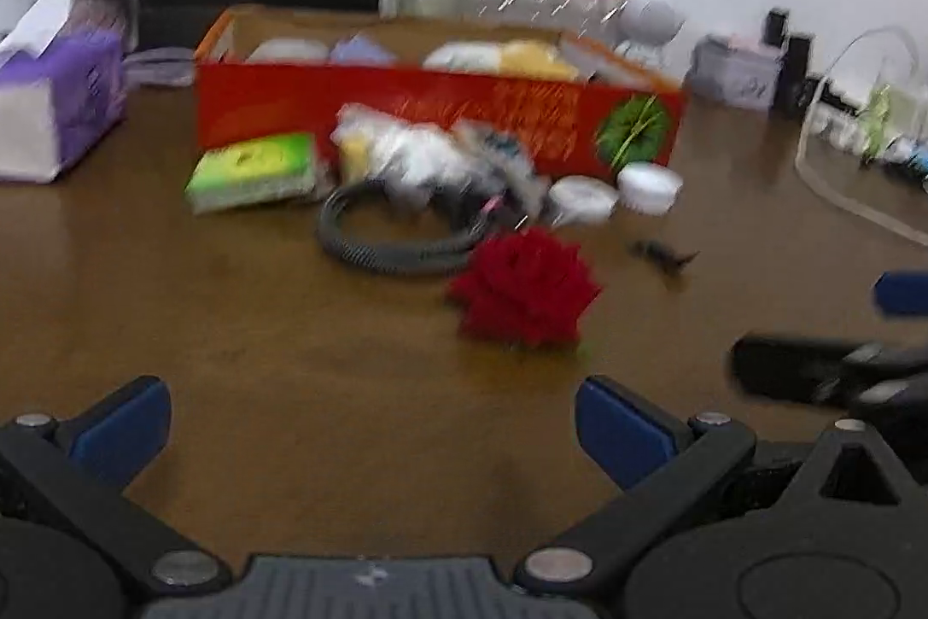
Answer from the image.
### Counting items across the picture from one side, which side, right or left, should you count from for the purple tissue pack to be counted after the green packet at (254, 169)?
right

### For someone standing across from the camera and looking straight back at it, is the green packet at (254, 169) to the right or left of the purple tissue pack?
left

